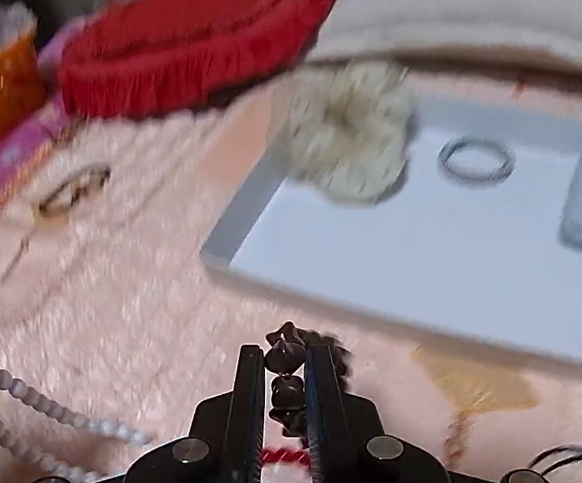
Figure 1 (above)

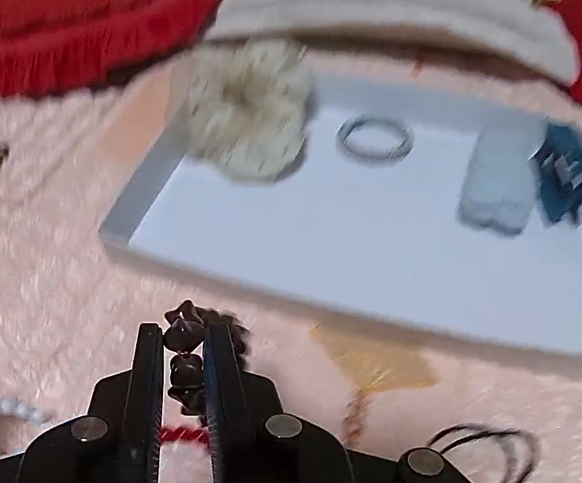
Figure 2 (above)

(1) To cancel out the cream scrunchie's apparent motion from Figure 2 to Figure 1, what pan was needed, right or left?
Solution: Right
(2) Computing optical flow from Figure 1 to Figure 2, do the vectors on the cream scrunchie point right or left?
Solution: Left
